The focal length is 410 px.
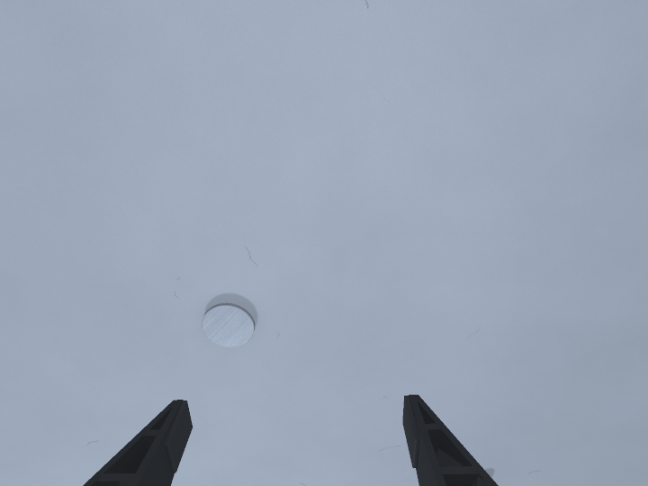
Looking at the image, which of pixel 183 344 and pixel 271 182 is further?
pixel 183 344

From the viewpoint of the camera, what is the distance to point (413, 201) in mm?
157

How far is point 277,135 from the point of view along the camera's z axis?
14.6cm

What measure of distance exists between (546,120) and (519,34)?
3.1 centimetres

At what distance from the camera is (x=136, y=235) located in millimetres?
164

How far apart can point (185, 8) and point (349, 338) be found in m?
0.143

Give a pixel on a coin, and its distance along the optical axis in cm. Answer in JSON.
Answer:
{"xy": [228, 325], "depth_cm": 18.1}

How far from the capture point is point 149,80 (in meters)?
0.138

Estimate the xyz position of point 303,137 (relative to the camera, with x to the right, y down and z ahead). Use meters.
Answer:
(-0.007, -0.038, 0.146)

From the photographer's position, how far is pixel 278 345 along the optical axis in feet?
0.618

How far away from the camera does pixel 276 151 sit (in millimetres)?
148

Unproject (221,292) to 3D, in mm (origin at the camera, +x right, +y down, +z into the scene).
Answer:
(-44, 22, 176)

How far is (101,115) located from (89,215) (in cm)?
4.0

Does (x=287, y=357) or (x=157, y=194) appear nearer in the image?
(x=157, y=194)

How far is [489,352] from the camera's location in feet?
0.622

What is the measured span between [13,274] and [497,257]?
0.666 feet

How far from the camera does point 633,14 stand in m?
0.129
